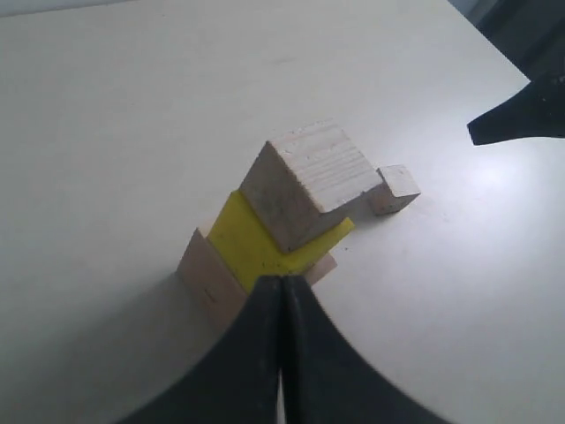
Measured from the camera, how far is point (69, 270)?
0.334 metres

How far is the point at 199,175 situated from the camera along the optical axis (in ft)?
1.388

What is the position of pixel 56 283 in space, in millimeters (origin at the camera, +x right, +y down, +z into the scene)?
(-167, 67, 327)

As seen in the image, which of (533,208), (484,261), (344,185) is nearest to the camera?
(344,185)

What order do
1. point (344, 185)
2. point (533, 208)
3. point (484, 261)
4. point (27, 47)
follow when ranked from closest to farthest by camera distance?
point (344, 185), point (27, 47), point (484, 261), point (533, 208)

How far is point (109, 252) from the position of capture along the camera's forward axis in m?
0.353

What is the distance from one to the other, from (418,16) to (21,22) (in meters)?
0.612

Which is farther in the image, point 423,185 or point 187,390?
point 423,185

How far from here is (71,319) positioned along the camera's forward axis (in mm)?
317

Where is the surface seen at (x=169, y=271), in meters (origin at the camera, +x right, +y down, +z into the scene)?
(-0.092, 0.066, 0.362)

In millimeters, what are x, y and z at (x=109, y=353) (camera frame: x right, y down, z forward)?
(-123, 116, 315)

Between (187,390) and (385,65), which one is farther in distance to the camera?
(385,65)

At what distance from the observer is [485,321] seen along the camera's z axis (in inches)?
17.96

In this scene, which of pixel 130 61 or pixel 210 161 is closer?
pixel 210 161

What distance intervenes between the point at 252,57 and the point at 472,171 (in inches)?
12.82

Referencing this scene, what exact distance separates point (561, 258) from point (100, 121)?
565 millimetres

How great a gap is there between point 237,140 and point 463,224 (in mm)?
287

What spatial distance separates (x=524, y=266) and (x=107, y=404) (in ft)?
1.540

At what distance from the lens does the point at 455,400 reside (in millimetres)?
395

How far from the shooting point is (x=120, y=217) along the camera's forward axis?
371 mm

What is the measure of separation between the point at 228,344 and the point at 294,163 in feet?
0.485

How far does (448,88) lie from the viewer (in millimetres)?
672

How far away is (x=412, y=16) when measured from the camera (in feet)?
2.484
